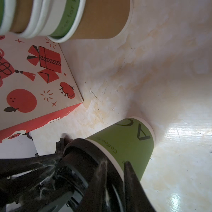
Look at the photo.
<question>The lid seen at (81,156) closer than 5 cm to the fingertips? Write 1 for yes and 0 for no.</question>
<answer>1</answer>
